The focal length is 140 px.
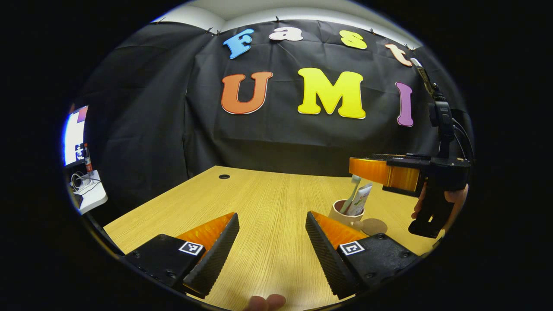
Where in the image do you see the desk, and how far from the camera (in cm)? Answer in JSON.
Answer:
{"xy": [259, 203], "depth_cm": 39.6}

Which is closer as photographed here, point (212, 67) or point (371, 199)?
point (371, 199)

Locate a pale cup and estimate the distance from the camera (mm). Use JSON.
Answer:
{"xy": [340, 217], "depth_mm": 230}

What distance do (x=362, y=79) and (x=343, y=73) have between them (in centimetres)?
11.2

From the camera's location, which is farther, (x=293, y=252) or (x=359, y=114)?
(x=359, y=114)

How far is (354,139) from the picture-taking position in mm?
576

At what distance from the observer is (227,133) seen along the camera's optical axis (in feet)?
2.20

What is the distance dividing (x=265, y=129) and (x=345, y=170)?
0.46 m

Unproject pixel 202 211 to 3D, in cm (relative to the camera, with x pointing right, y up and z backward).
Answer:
(-20.0, -16.7, -31.9)

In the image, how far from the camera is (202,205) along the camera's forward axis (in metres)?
0.34

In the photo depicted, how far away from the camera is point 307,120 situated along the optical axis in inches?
23.79

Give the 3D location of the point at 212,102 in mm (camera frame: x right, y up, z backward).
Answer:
(-341, 346, -651)

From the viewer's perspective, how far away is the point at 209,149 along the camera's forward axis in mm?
718

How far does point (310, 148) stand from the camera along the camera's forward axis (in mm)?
630

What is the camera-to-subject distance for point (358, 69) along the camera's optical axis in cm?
49.6

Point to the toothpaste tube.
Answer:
(362, 200)

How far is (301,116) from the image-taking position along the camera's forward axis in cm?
60.6

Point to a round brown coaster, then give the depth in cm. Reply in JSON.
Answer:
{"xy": [373, 225], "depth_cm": 25.2}

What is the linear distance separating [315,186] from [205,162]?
60.2cm

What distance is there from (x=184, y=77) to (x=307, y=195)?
3.349 feet
